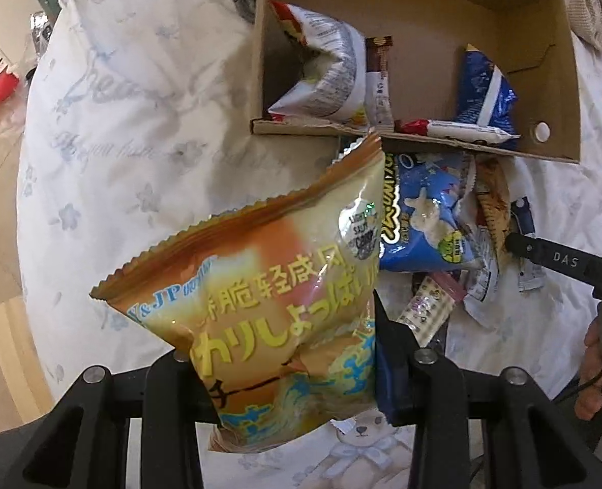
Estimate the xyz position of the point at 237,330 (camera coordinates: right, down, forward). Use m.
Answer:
(-0.015, 0.021, 0.072)

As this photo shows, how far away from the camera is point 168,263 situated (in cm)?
7.9

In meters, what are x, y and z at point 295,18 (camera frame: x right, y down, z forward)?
(-0.004, -0.137, 0.154)

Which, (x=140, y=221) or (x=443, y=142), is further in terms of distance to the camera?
(x=140, y=221)

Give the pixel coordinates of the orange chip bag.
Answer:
(262, 297)

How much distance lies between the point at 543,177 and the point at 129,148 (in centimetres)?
41.1

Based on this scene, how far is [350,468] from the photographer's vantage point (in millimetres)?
197

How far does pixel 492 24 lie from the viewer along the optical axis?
0.24 meters

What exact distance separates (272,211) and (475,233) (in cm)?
23.6

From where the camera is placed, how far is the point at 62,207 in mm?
197

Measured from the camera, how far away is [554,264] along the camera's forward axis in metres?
0.17

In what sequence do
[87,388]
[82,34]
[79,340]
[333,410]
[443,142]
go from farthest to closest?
[82,34], [79,340], [443,142], [333,410], [87,388]

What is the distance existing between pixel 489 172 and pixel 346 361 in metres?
0.24

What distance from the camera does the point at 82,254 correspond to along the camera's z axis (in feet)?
0.64

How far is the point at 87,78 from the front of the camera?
210 mm

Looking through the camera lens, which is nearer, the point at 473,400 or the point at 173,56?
the point at 473,400

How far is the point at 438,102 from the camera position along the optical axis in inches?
9.81

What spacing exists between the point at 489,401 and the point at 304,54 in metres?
0.20
